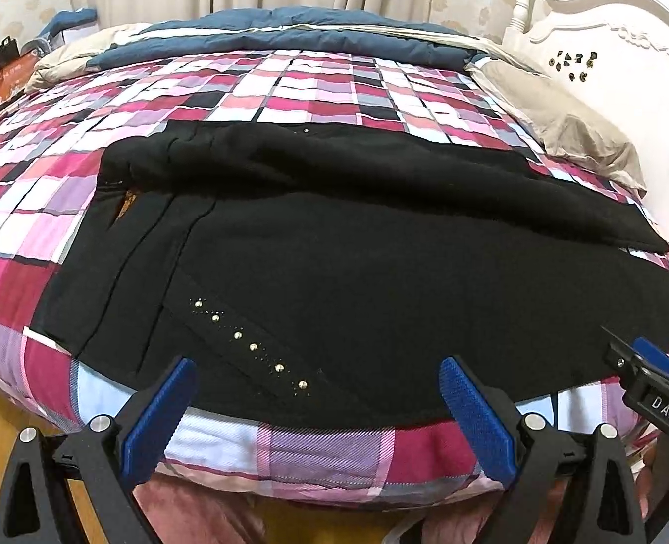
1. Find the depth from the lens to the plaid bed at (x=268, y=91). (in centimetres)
Roughly 42.4 centimeters from the viewpoint.
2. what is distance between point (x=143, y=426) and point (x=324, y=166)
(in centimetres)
Approximately 21.8 centimeters.
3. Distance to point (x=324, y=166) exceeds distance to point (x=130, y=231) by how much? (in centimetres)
Roughly 4.2 centimeters farther from the camera.
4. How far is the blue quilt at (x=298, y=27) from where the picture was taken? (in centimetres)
Close to 66.4 centimeters.
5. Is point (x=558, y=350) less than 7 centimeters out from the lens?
nope
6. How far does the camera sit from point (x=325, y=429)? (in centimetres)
That's 14.9 centimeters.
